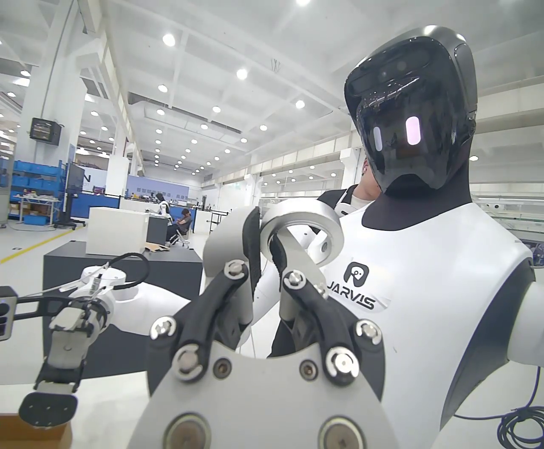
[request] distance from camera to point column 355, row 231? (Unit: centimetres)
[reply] About 31.5 cm
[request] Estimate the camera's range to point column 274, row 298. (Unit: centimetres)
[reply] About 51.4 cm
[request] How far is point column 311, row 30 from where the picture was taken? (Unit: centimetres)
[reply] About 327.8 cm
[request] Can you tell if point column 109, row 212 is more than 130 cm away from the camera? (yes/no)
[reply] No
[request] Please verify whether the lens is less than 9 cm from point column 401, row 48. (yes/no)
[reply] No
